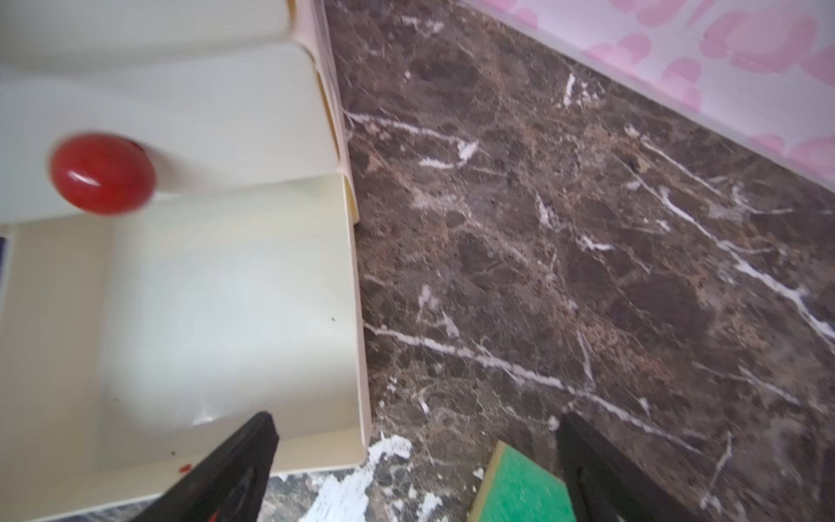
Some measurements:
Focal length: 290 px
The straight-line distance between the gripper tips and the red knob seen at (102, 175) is 0.14 m.
